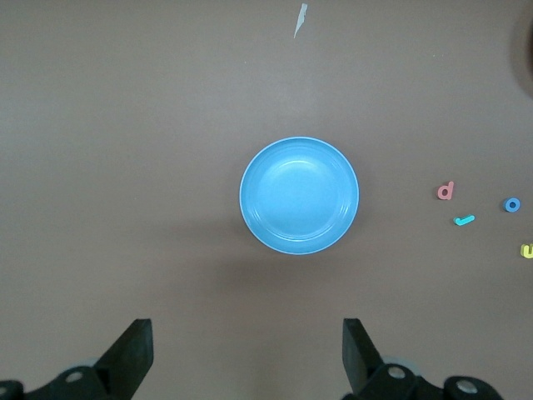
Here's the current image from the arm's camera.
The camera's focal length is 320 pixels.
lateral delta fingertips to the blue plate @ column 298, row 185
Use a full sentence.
Compared with the fingertips, the blue plate sits off to the side by 60 mm right.
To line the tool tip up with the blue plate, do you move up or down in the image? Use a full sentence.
In the wrist camera image, pointing straight at the blue plate requires the gripper to move up.
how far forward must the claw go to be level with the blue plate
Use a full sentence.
Depth-wise, along the approach, the blue plate lies in front of the fingers by 393 mm.
